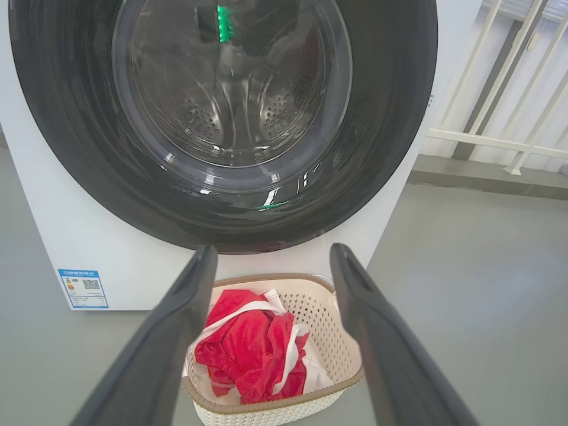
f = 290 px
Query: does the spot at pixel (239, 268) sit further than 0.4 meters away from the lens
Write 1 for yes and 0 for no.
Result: 1
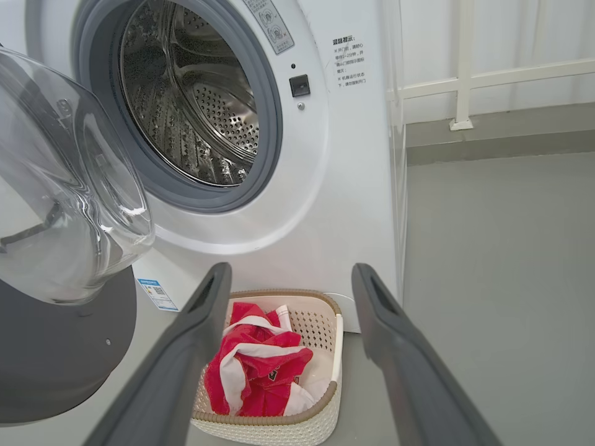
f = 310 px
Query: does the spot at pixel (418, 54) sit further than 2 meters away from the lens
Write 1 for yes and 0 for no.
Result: 0
